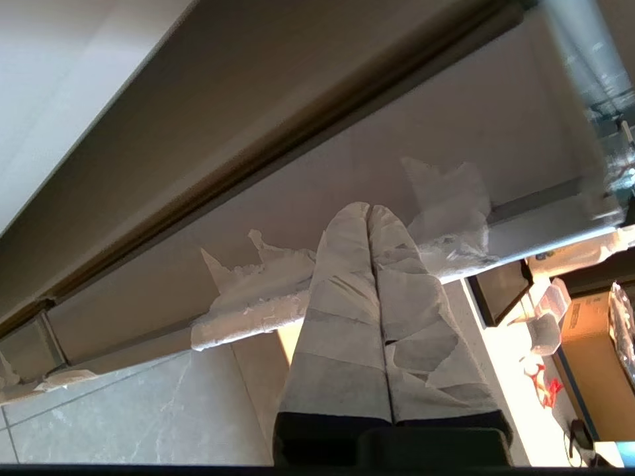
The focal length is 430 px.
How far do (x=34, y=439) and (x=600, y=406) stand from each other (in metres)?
1.310

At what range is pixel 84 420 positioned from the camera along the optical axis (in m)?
1.062

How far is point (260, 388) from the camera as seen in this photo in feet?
4.761

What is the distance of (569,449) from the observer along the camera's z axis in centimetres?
93.3

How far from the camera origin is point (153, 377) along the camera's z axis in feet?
3.982

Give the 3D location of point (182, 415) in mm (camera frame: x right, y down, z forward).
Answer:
(-386, 504, 1237)

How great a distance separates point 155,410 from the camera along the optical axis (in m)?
1.188

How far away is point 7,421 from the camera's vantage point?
0.961 meters

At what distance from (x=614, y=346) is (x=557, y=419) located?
0.705 feet

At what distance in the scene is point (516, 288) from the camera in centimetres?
88.3

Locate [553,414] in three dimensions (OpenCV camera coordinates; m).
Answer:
(0.502, 0.376, 0.914)

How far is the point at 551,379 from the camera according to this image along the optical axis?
95.4 centimetres

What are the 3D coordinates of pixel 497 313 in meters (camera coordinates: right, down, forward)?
(0.326, 0.138, 0.787)

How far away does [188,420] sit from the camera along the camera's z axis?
1241 mm
